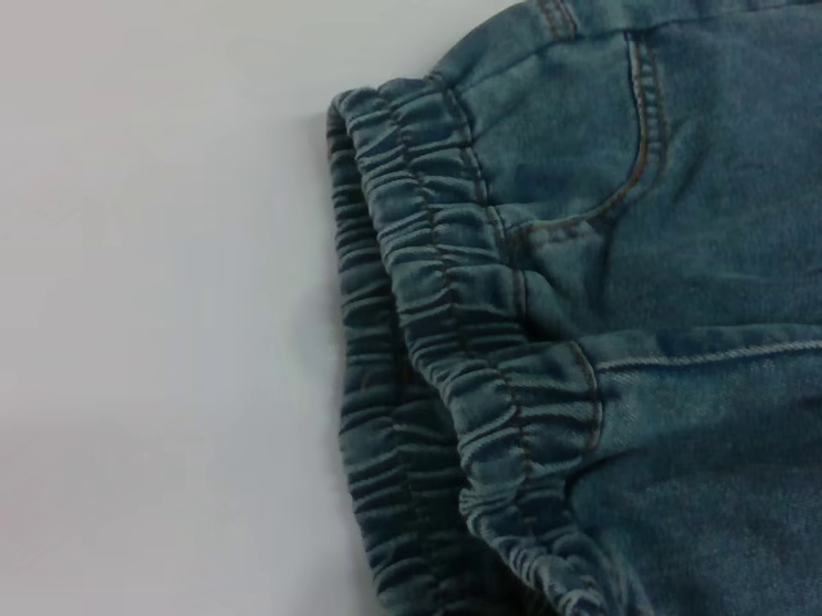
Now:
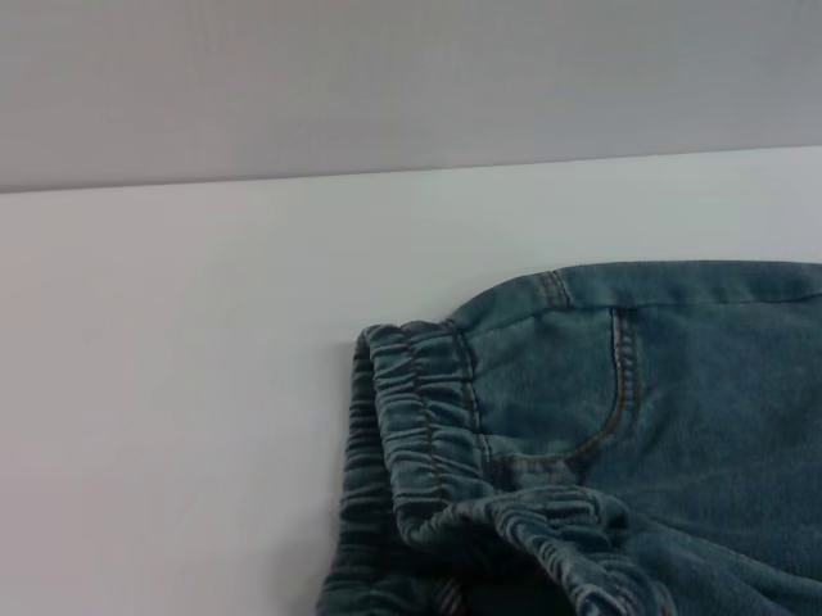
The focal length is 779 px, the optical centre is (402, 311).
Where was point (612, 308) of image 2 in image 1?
[626, 32]
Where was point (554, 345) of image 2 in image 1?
[562, 87]
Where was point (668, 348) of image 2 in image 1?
[695, 73]
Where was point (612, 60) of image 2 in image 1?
out of view
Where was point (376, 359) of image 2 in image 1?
[356, 134]
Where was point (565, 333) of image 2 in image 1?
[575, 70]
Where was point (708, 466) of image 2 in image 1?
[746, 202]
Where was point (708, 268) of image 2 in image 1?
out of view
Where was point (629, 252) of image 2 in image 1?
out of view
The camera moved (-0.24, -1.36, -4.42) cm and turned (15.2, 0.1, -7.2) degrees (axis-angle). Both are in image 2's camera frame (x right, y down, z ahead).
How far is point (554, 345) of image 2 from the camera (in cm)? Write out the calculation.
Match in image 1: (562, 87)
Lens distortion: small
Corrected for the turn = (562, 87) rotated by (-15.2, -0.1, 7.2) degrees = (568, 320)
Disparity in y = 320 - 345 = -25 px
Pixels from centre = 320 - 311 = 9 px
Depth = (focal length * move down - pixels from centre * move ahead) / disparity = (779 * (-1.36) - 9 * (-4.42)) / (-25) = (-1059.44 - (-39.78)) / (-25) = -1019.66 / (-25) = 40.8 cm
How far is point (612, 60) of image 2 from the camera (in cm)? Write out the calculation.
Match in image 1: out of view, so can't triangulate
Depth by eye: about 44.3 cm
